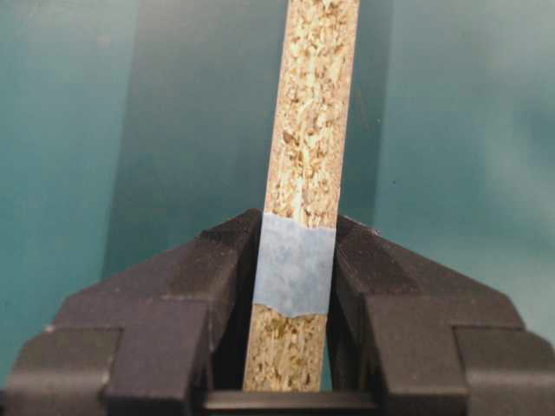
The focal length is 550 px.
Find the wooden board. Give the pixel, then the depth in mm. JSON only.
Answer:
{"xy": [307, 130], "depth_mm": 130}

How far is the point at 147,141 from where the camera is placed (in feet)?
0.498

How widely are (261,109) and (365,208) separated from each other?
0.040 meters

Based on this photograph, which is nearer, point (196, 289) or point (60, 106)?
point (196, 289)

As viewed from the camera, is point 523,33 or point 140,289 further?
point 523,33

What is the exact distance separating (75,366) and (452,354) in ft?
0.154

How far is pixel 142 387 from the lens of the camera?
64 millimetres

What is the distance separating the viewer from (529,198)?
6.21 inches

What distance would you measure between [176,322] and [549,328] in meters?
0.122

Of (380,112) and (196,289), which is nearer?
(196,289)

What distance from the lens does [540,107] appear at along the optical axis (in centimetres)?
16.1

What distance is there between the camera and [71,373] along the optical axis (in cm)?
6.6

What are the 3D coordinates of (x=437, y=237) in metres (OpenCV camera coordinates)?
(0.048, 0.009, 0.155)

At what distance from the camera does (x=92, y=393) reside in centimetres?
6.4

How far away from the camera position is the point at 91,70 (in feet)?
0.502

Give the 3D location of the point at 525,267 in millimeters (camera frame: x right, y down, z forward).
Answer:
(73, 18, 155)

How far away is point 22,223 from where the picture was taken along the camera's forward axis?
0.483 feet

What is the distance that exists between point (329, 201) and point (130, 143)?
5.9cm
